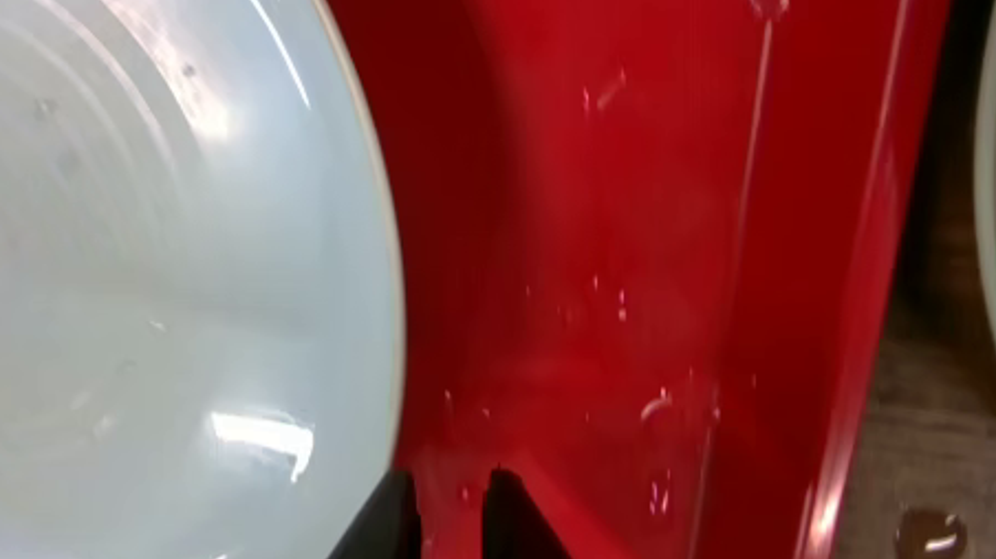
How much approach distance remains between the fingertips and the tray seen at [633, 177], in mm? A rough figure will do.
28 mm.
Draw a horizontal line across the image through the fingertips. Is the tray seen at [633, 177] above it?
Yes.
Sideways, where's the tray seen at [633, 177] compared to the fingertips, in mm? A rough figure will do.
Right: 27 mm.
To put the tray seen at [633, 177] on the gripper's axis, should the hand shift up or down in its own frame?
Up.
